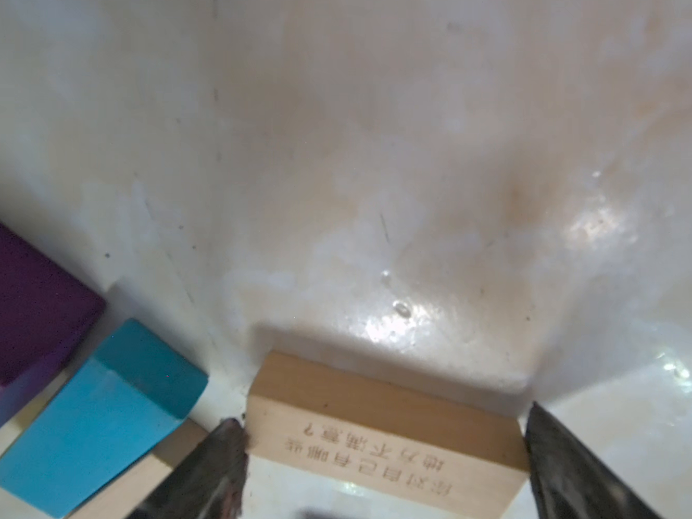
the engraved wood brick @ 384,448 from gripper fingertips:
0.5 cm
